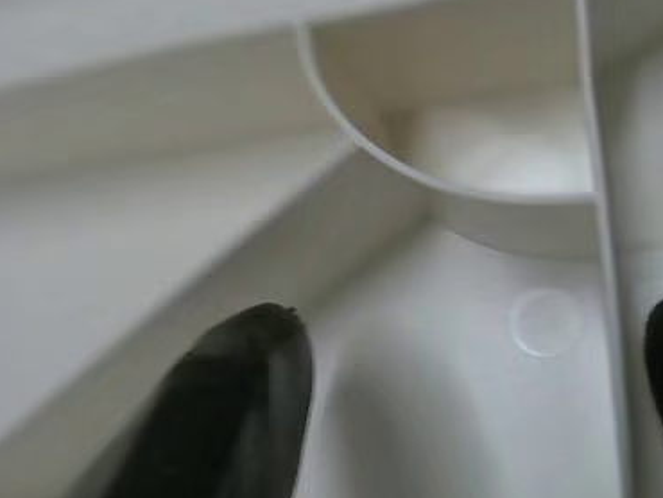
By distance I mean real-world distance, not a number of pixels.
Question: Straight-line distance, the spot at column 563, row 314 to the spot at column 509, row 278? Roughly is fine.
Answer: About 11 mm, straight-line.

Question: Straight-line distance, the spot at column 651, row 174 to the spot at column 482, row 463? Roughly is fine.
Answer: About 55 mm, straight-line.

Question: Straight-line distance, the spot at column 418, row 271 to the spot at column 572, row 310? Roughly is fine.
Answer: About 29 mm, straight-line.

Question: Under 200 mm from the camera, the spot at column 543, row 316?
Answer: Yes

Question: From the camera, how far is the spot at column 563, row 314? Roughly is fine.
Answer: About 118 mm from the camera.

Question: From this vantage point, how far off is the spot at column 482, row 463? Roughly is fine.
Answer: About 116 mm.

